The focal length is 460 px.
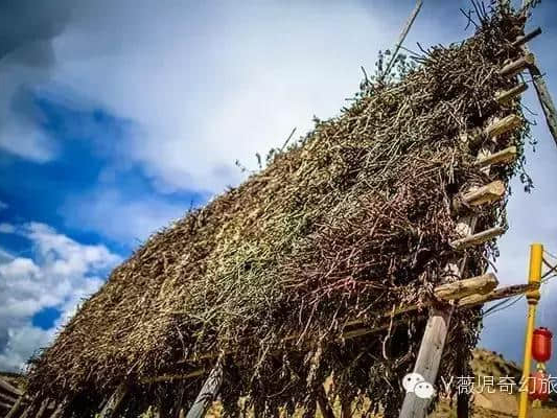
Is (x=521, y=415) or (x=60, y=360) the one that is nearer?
(x=521, y=415)

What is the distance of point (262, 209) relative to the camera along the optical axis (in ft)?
19.4

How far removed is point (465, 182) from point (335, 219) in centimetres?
104

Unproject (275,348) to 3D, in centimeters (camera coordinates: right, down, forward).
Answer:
(-3, 117, 387)

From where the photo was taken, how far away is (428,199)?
331 cm

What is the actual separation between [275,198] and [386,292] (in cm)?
283

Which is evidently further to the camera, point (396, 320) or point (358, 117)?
point (358, 117)

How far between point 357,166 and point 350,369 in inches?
72.5

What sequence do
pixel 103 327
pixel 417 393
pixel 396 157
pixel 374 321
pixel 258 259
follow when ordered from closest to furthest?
1. pixel 417 393
2. pixel 374 321
3. pixel 396 157
4. pixel 258 259
5. pixel 103 327

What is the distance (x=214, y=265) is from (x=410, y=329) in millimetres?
2998

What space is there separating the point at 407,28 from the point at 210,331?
5027mm

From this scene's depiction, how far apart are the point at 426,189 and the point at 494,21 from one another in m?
2.02

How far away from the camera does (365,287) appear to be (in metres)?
3.19

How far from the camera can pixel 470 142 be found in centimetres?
363

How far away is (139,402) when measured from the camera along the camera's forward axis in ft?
21.4

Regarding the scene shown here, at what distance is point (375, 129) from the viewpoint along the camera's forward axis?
454cm

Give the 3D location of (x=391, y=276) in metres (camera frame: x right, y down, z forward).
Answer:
(0.78, 0.47, 3.18)

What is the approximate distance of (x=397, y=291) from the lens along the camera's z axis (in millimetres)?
3114

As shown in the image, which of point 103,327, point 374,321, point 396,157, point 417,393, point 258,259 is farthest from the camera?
point 103,327

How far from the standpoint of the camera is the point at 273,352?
393 centimetres

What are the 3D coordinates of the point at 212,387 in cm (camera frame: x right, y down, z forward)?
(-63, 169, 439)

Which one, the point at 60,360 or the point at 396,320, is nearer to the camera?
the point at 396,320

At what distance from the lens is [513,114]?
3762 mm
